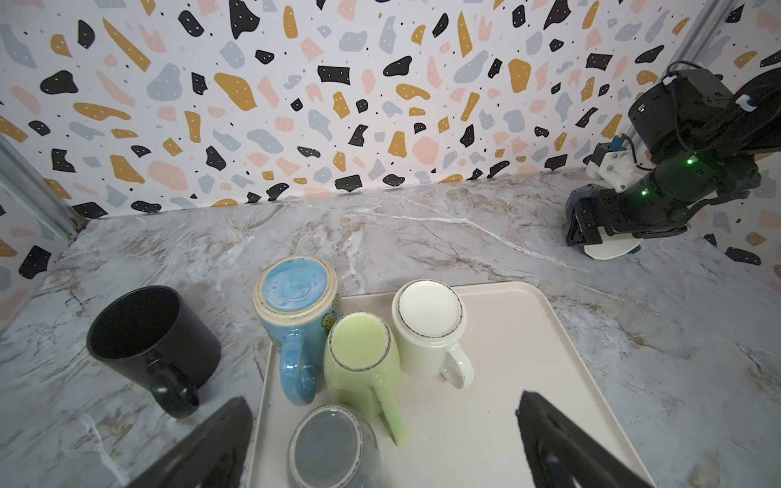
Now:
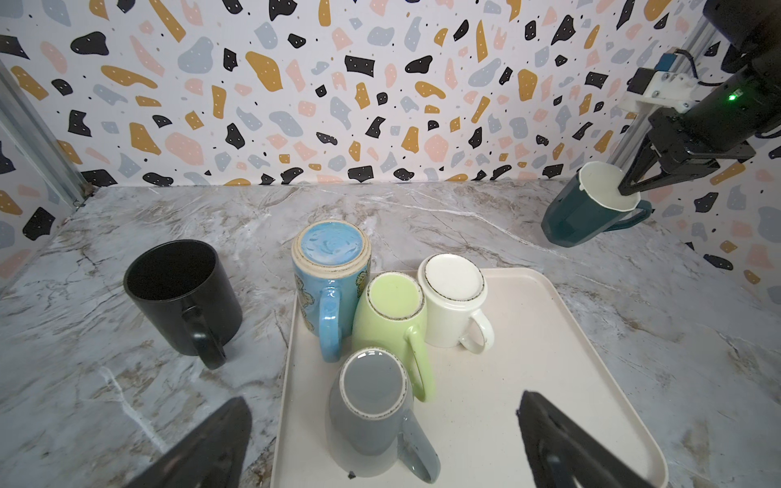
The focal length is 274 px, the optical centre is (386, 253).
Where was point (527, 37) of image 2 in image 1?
[516, 23]
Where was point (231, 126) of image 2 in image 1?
[209, 149]
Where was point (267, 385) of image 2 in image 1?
hidden
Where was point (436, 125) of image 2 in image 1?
[423, 127]
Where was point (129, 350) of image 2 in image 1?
[110, 395]
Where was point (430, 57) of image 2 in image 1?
[409, 58]
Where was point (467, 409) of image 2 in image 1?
[447, 448]
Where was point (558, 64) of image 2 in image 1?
[553, 49]
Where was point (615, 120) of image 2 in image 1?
[624, 102]
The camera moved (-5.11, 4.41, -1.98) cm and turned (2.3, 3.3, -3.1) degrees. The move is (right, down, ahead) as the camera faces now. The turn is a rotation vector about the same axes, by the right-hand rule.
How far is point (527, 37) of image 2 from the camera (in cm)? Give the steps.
Match in image 1: (516, 23)
Lens distortion: small, but non-square pixels can throw off triangulation
Estimated depth ≈ 50.1 cm
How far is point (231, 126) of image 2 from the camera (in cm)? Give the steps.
Match in image 1: (209, 149)
Lens distortion: small
With the camera's turn undone = (209, 149) rotated by (-2.3, -3.3, 3.1) degrees = (195, 148)
Shift in x = 195 - 231 = -36 px
Pixels from centre = 195 - 386 = -191 px
Depth = (focal length * move right - pixels from centre * move ahead) / shift = (274 * (-5.11) - (-191) * (-1.98)) / (-36) = (-1400.14 - 378.18) / (-36) = -1778.32 / (-36) = 49.4 cm
